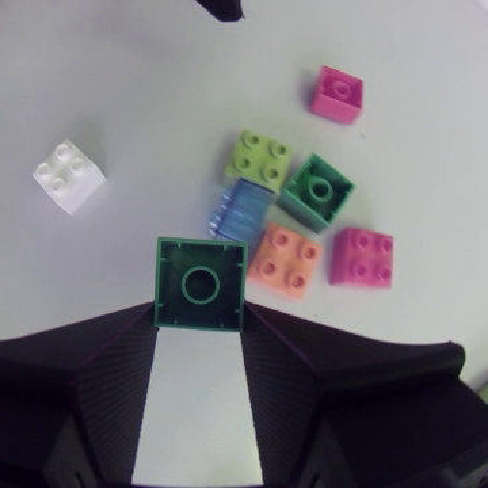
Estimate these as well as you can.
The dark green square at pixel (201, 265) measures 3.0 cm across.
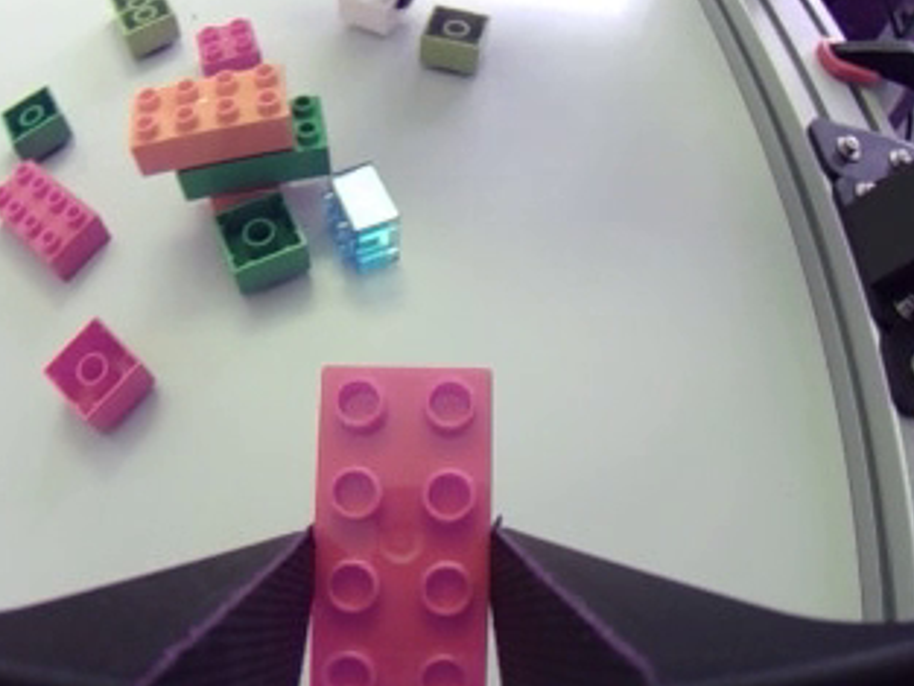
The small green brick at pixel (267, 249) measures 3.2 cm across.
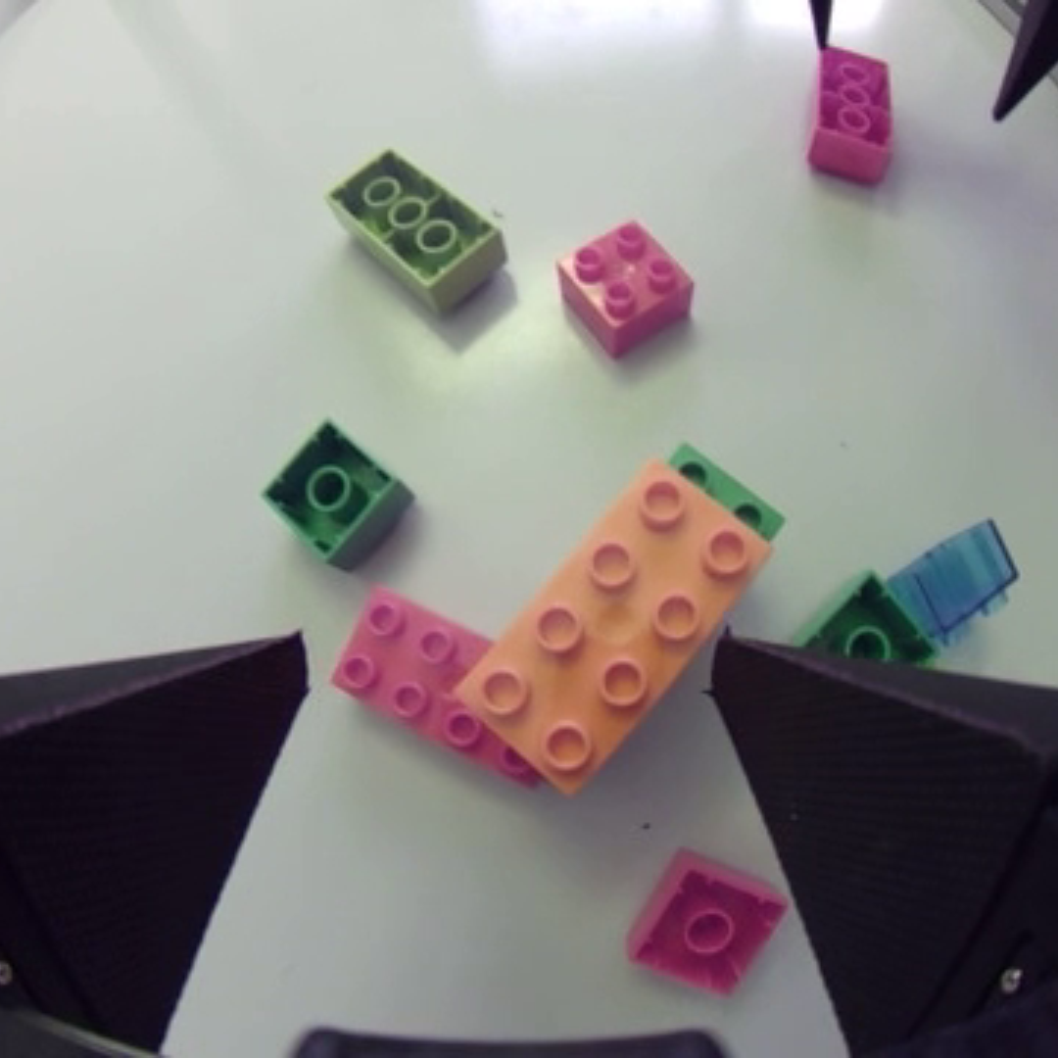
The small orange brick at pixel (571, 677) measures 3.0 cm across.
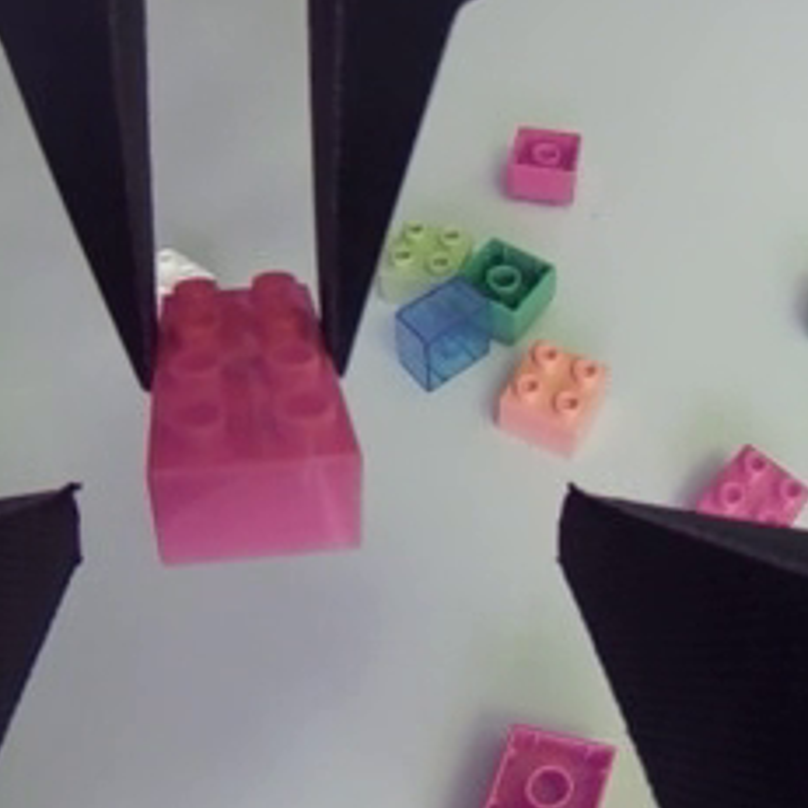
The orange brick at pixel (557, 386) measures 3.3 cm across.
